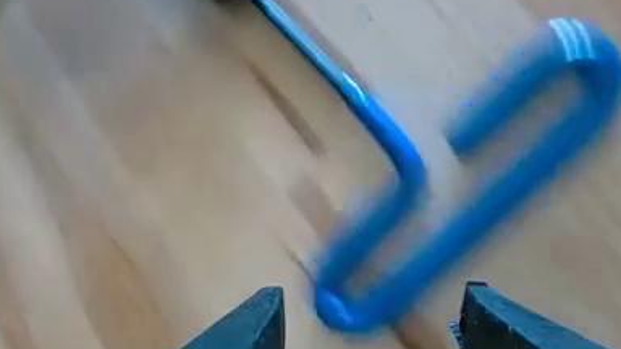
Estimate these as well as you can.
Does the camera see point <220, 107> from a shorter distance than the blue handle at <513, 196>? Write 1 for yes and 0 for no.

0

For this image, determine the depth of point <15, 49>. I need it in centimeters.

24.6 centimeters.

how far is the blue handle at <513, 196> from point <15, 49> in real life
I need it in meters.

0.225 meters.

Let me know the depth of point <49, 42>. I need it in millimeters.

236 millimeters.

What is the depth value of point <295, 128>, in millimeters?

173 millimeters.

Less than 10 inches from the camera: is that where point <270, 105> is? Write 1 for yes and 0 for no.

1

